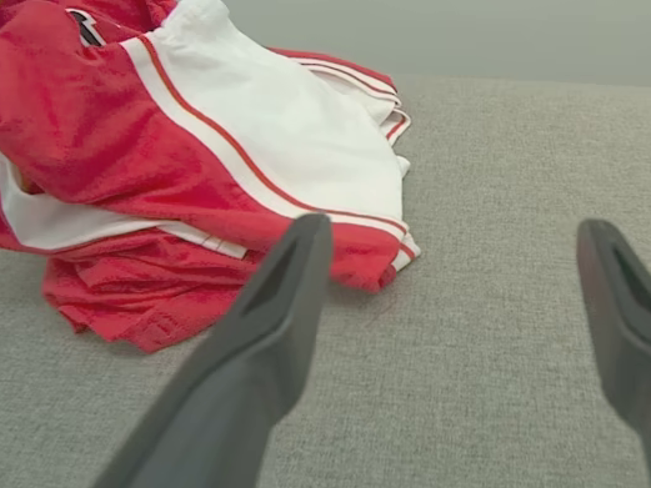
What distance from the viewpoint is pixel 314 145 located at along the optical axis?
0.32 m

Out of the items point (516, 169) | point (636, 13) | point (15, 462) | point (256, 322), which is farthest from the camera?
point (636, 13)

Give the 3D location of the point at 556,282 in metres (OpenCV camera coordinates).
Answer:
(0.107, 0.019, 0.271)

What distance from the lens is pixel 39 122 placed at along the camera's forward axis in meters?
0.25

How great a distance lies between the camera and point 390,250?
0.872 ft

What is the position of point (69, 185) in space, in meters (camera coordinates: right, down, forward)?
(-0.100, -0.024, 0.261)

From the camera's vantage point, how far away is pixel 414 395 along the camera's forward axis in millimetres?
240

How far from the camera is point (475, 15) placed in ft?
2.49

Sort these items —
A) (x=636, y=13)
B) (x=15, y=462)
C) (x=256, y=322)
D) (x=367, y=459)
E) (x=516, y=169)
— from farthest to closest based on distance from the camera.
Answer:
(x=636, y=13) > (x=516, y=169) > (x=15, y=462) > (x=367, y=459) > (x=256, y=322)

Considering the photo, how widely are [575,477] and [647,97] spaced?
32.8cm

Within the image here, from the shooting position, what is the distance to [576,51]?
0.75m

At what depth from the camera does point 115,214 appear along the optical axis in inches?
10.98

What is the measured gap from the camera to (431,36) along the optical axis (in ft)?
2.60

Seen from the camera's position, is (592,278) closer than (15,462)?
Yes

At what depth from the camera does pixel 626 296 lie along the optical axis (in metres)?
0.08

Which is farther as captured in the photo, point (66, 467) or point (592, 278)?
point (66, 467)

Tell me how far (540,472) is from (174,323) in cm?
15.7

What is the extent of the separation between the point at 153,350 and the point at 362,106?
0.19 meters

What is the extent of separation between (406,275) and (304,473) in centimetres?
10.1

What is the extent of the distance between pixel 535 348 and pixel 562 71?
64.1 centimetres

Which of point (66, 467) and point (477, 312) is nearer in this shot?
point (66, 467)

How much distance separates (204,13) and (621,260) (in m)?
0.27

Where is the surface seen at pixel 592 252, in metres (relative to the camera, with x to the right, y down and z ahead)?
(0.043, 0.002, 0.094)
